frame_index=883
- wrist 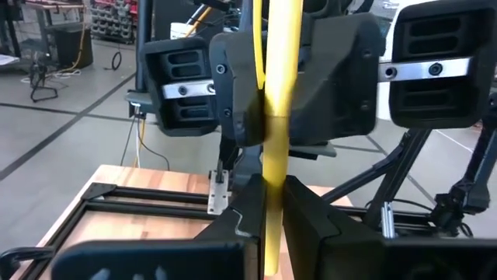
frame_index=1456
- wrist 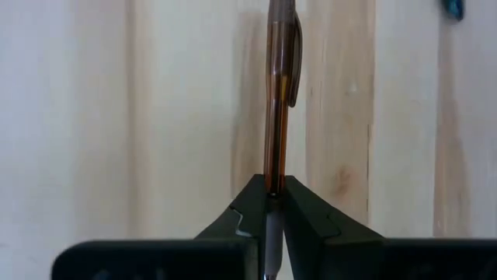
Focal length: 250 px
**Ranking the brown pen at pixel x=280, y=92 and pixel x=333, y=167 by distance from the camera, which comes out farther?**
pixel x=333, y=167

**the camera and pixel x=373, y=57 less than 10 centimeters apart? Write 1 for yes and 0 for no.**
0

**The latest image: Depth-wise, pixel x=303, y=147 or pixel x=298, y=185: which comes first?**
pixel x=298, y=185

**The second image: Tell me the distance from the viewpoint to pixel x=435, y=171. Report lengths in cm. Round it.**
16

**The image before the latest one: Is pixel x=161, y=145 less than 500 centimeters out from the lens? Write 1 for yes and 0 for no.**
1

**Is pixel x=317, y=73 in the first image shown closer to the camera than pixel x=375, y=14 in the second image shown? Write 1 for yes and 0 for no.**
1

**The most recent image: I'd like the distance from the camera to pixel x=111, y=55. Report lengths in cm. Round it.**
13

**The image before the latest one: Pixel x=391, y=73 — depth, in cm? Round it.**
13

